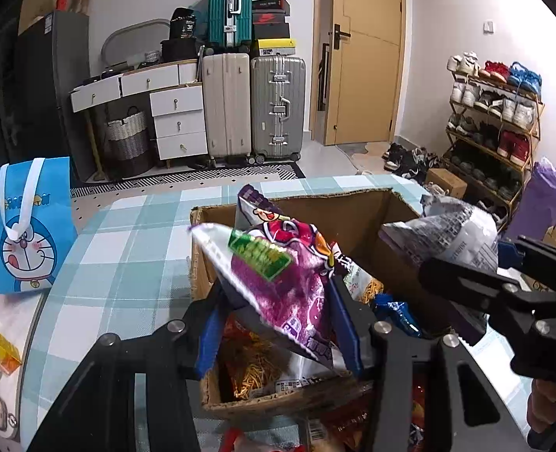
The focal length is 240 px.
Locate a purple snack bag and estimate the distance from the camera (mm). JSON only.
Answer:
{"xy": [283, 282], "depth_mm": 99}

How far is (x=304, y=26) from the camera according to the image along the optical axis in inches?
72.18

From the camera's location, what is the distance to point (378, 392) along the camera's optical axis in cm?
4.8

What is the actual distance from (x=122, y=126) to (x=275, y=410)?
7.448 ft

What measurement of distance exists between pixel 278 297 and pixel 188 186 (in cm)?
189.8

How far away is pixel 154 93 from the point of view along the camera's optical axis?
158.0 cm

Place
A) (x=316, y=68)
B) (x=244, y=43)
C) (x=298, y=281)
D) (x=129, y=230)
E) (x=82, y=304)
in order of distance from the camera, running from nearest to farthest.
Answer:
1. (x=298, y=281)
2. (x=82, y=304)
3. (x=129, y=230)
4. (x=244, y=43)
5. (x=316, y=68)

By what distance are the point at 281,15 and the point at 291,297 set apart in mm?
2263

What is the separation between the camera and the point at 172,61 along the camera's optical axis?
1.49 meters

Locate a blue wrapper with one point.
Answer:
[398, 313]

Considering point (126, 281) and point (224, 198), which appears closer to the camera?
point (126, 281)

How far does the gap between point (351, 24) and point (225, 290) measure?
9.279 ft

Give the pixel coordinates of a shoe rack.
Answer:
[494,122]

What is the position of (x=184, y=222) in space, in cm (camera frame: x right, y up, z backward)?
(-18.9, 0.7, -46.2)

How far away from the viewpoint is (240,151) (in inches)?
82.15

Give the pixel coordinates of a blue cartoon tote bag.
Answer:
[29,224]

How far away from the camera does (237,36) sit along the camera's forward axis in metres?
1.48

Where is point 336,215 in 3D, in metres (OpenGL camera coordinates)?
(0.074, 0.013, -0.296)

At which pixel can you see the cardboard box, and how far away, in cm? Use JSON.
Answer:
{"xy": [326, 208], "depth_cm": 28.8}

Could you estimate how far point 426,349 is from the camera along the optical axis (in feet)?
0.21

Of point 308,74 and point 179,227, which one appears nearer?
point 179,227

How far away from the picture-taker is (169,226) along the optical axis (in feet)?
1.48
